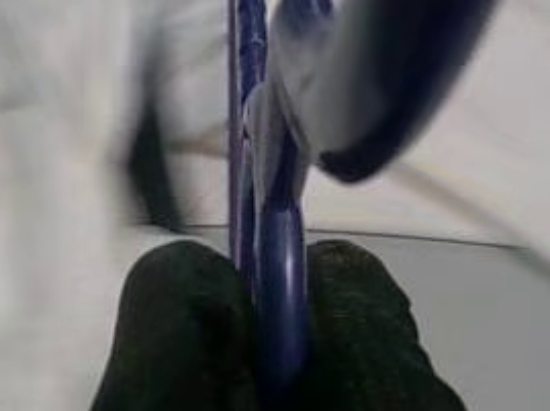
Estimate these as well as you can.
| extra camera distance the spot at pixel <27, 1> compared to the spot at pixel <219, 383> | 18.3 centimetres. |
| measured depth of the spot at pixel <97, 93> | 24.1 centimetres. |
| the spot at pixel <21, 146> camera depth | 22.4 centimetres. |
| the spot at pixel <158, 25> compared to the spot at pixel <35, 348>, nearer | The spot at pixel <35, 348>. |
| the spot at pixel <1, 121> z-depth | 22.5 centimetres. |
